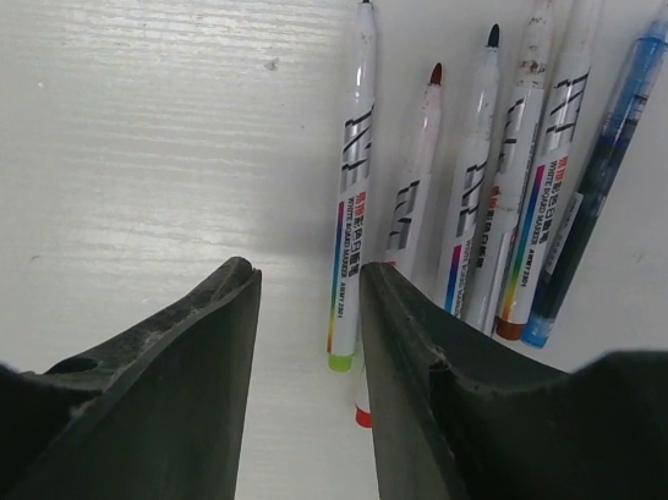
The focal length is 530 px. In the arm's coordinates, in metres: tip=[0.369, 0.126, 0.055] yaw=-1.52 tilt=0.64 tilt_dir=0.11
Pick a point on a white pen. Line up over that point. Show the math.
White pen: pixel (357, 105)
Going straight down, the gripper lands at: (314, 226)
Gap right in the image ≈ 0.014 m
Gap up in the image ≈ 0.043 m
Image right, in the arm's axes = (cos(yaw), sin(yaw)) = (cos(-1.52), sin(-1.52)) = (0.051, -0.999)
Image up, in the arm's axes = (-sin(yaw), cos(yaw)) = (0.999, 0.051)
Move = gap right × image right + gap up × image up = 0.014 × (0.051, -0.999) + 0.043 × (0.999, 0.051) = (0.044, -0.012) m
Target = tip + move = (0.369, 0.126) + (0.044, -0.012) = (0.413, 0.114) m
Distance to move = √(0.044² + (-0.012)²) = 0.046 m
Lined up to begin with (within 0.02 m)? 0.046 ≥ 0.02, so no
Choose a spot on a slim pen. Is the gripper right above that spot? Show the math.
Slim pen: pixel (639, 75)
Going straight down, the gripper lands at: (314, 226)
Gap right in the image ≈ 0.105 m
Gap up in the image ≈ 0.054 m
Image right, in the arm's axes = (cos(yaw), sin(yaw)) = (cos(-1.52), sin(-1.52)) = (0.051, -0.999)
Image up, in the arm's axes = (-sin(yaw), cos(yaw)) = (0.999, 0.051)
Move = gap right × image right + gap up × image up = 0.105 × (0.051, -0.999) + 0.054 × (0.999, 0.051) = (0.059, -0.102) m
Target = tip + move = (0.369, 0.126) + (0.059, -0.102) = (0.428, 0.024) m
Distance to move = √(0.059² + (-0.102)²) = 0.118 m
Lined up (within 0.02 m)? 0.118 ≥ 0.02, so no
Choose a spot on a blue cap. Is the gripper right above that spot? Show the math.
Blue cap: pixel (538, 325)
Going straight down, the gripper lands at: (314, 226)
Gap right in the image ≈ 0.081 m
Gap up in the image ≈ -0.034 m
Image right, in the arm's axes = (cos(yaw), sin(yaw)) = (cos(-1.52), sin(-1.52)) = (0.051, -0.999)
Image up, in the arm's axes = (-sin(yaw), cos(yaw)) = (0.999, 0.051)
Move = gap right × image right + gap up × image up = 0.081 × (0.051, -0.999) + (-0.034) × (0.999, 0.051) = (-0.030, -0.083) m
Target = tip + move = (0.369, 0.126) + (-0.030, -0.083) = (0.339, 0.043) m
Distance to move = √((-0.030)² + (-0.083)²) = 0.088 m
Lined up (within 0.02 m)? 0.088 ≥ 0.02, so no
